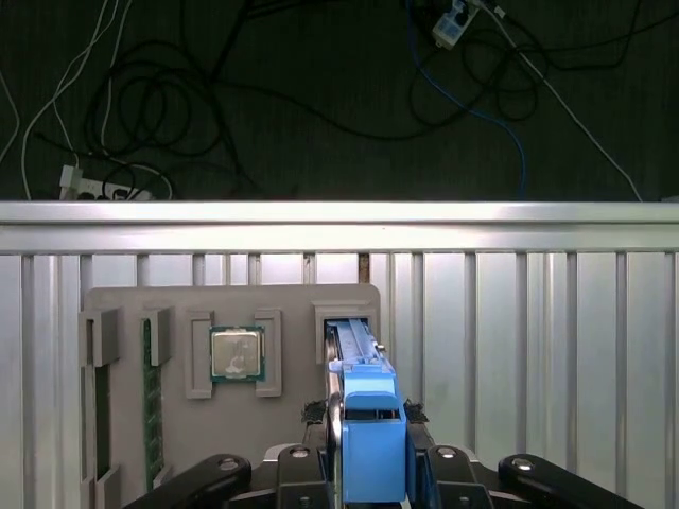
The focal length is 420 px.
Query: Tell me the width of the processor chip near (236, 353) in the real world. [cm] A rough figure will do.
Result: A gripper closing on the processor chip near (236, 353) needs an opening of about 3 centimetres.
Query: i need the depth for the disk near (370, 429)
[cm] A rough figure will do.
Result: From the viewpoint of this photo, the disk near (370, 429) is 13 centimetres away.
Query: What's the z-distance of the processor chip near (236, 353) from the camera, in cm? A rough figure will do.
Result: The z-distance from the camera to the processor chip near (236, 353) is 28 centimetres.
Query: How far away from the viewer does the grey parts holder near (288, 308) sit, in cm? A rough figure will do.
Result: Seen from the camera, the grey parts holder near (288, 308) lies at a depth of 29 centimetres.
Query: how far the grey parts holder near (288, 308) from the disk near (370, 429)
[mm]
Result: The grey parts holder near (288, 308) and the disk near (370, 429) are 170 millimetres apart.
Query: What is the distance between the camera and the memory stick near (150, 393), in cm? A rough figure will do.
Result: The camera is separated from the memory stick near (150, 393) by 27 centimetres.
